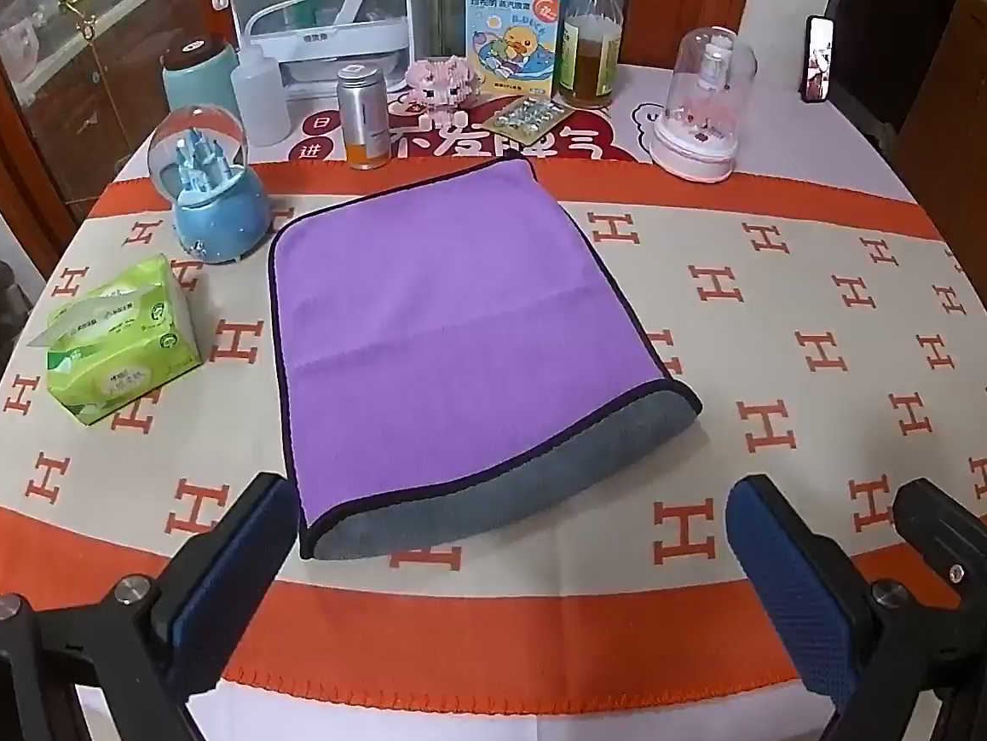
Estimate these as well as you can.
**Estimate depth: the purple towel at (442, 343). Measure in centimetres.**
Close to 41 centimetres.

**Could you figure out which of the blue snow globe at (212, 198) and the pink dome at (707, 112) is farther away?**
the pink dome

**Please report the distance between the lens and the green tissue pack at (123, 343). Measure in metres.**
I'd say 0.33 metres.

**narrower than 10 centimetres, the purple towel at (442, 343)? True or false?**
false

